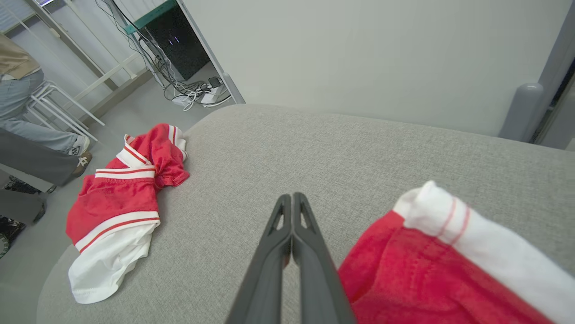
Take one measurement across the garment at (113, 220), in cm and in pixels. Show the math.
Physical size ~ 25.9 cm
Endpoints: (74, 295), (164, 124)
Size in pixels = sqrt((164 - 74)**2 + (295 - 124)**2) = 193 px
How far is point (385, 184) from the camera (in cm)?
23.0
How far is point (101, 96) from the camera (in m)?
1.90
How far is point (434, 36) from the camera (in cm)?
40.6
